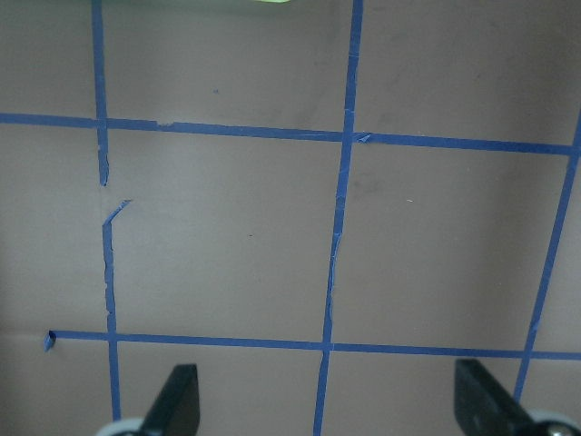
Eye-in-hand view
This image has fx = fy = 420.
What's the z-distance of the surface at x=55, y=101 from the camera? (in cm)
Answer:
The surface at x=55, y=101 sits about 40.7 centimetres away.
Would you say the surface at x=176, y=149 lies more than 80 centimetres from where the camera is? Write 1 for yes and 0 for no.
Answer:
0
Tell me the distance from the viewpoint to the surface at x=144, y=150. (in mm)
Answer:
It's roughly 422 millimetres from the lens.
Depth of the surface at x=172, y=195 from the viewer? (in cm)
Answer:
Depth: 43.5 centimetres.
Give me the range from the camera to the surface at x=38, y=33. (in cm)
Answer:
Somewhere near 39.1 centimetres.
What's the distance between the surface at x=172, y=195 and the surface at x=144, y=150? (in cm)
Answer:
I get 5.3 centimetres.
